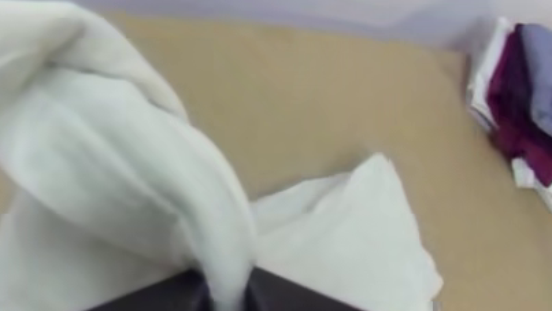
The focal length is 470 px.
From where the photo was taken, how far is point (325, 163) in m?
0.470

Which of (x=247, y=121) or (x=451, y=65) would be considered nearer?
(x=247, y=121)

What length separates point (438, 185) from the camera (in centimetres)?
55.3

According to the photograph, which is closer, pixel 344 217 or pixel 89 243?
pixel 89 243

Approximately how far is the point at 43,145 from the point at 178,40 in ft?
1.181

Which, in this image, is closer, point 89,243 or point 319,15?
point 89,243

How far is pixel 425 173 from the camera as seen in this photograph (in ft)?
1.798

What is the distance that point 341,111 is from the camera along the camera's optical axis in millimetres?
516

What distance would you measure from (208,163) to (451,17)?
759mm

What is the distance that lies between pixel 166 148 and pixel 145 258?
0.027 metres

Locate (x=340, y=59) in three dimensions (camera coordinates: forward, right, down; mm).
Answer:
(557, 78, -114)

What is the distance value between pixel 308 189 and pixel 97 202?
33.3 centimetres

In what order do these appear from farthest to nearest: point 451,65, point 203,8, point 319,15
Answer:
point 451,65
point 319,15
point 203,8

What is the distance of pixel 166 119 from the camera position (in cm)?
11.2

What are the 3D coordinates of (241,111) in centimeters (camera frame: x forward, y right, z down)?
(44.4, -3.2, -4.1)

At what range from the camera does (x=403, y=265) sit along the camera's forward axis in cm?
44.2

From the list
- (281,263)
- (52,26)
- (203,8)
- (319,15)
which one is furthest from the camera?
(319,15)

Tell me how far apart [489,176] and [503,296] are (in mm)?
174

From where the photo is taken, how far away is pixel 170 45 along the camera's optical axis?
43.5 cm

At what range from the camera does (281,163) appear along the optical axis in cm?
44.2

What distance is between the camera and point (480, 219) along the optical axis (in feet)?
1.876

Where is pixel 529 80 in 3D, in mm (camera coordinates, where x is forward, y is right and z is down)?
(571, 346, -100)

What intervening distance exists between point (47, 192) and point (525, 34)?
68.0cm
